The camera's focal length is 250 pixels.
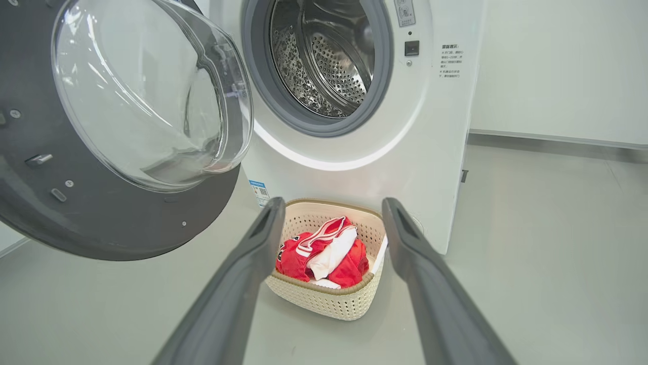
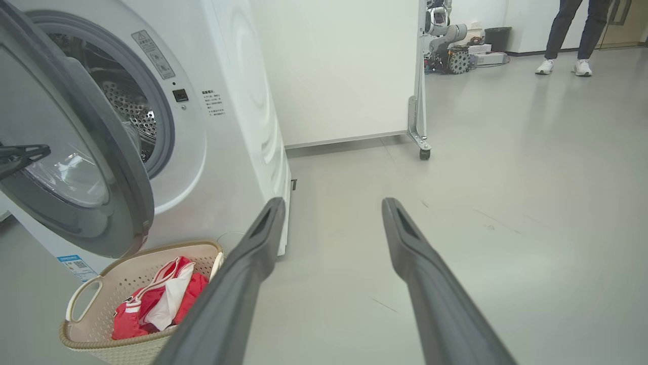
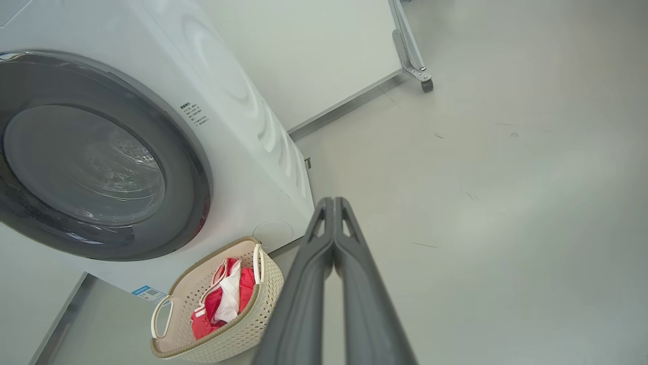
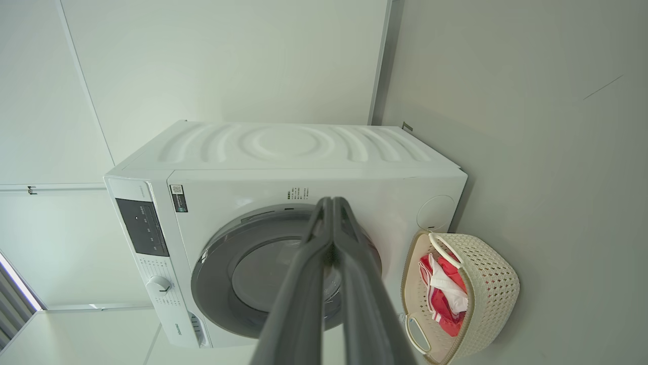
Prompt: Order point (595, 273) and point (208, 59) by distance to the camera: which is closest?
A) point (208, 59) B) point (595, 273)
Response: B

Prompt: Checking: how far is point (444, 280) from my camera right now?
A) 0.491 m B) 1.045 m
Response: A

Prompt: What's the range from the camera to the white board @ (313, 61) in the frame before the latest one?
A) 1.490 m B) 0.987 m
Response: B

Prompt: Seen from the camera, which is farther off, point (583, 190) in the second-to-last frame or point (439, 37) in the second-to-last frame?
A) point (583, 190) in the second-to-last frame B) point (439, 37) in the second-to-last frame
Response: B

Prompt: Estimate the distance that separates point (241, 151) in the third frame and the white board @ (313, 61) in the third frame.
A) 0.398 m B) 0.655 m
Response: B

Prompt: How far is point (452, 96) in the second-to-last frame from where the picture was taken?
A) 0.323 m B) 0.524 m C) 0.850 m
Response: C

